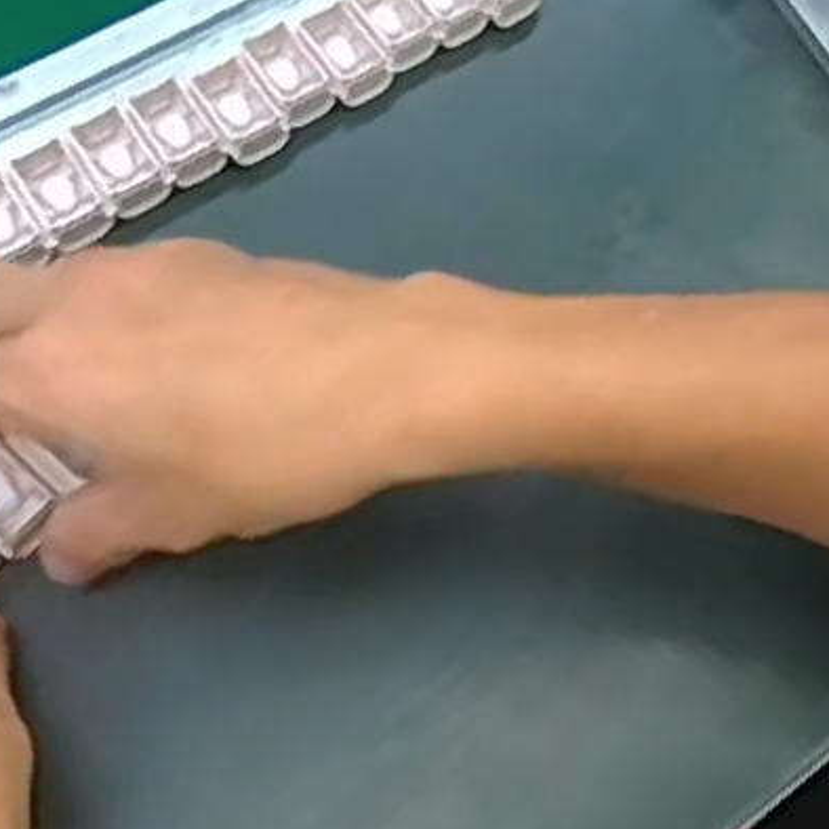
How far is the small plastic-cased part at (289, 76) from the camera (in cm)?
46.5
